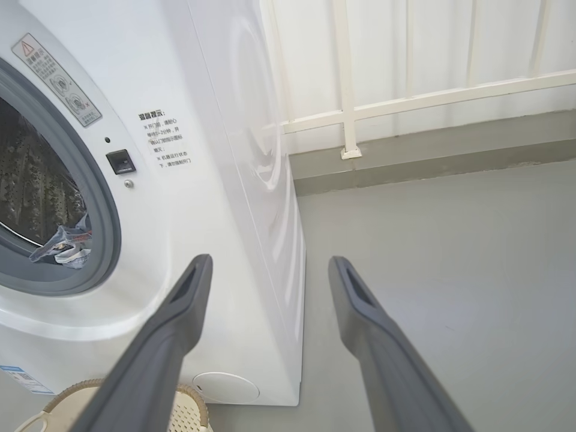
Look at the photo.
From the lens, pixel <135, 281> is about 34.6 cm away.
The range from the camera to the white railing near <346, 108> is 95.7 cm.
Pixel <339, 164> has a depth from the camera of 103.6 cm.
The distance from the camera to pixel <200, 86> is 21.9 cm.
